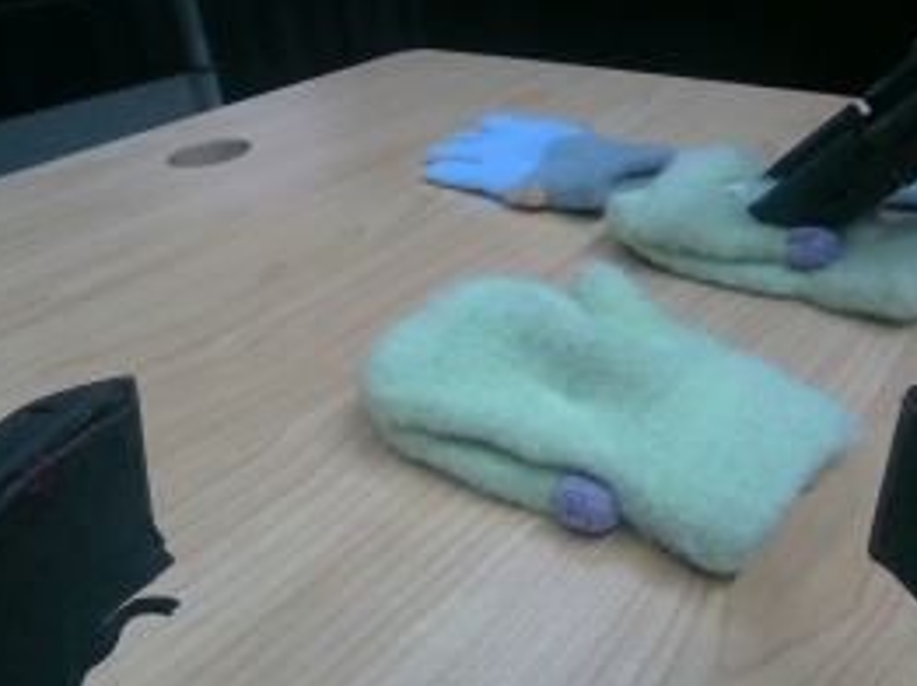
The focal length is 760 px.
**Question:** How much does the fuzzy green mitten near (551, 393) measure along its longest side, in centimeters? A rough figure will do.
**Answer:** That's around 10 centimeters.

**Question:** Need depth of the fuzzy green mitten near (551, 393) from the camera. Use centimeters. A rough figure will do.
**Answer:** It's about 19 centimeters away.

